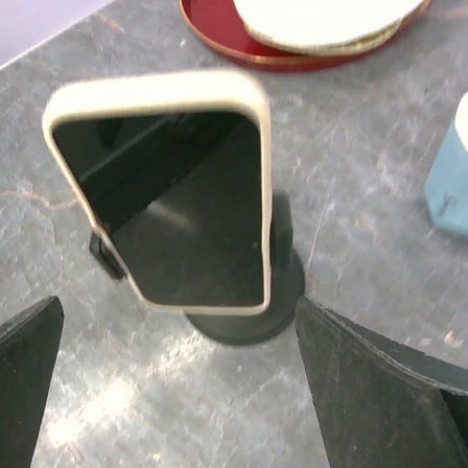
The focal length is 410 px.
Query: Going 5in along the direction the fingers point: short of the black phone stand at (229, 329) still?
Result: no
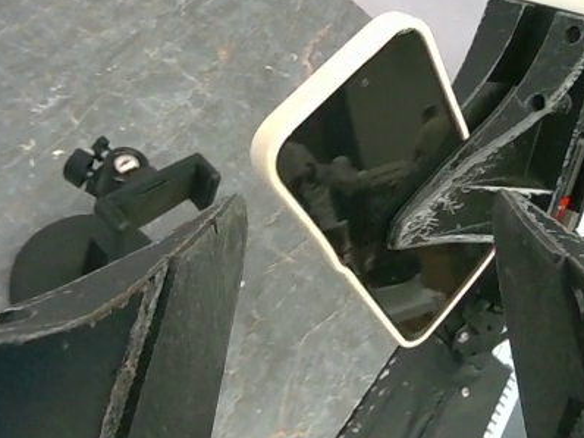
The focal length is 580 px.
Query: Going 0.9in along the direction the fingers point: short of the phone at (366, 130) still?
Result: yes
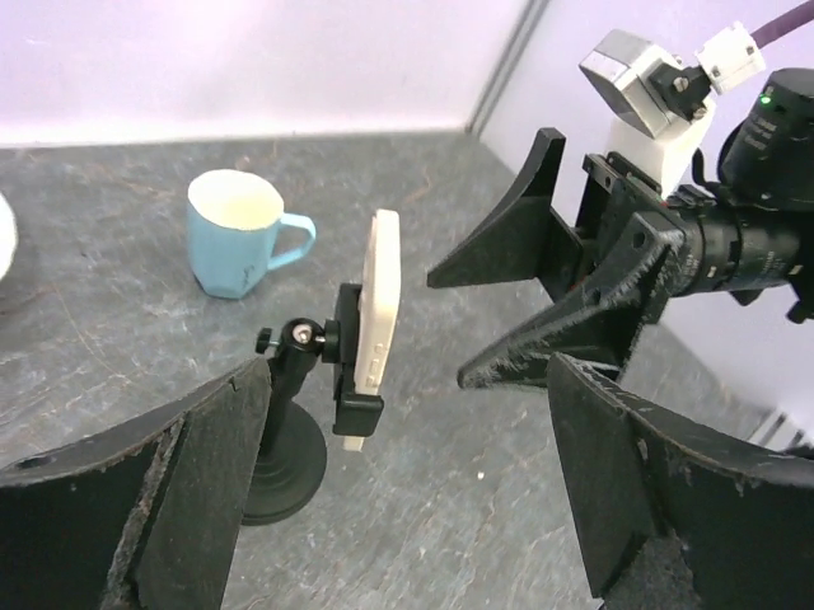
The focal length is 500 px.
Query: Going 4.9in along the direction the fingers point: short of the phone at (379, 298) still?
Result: no
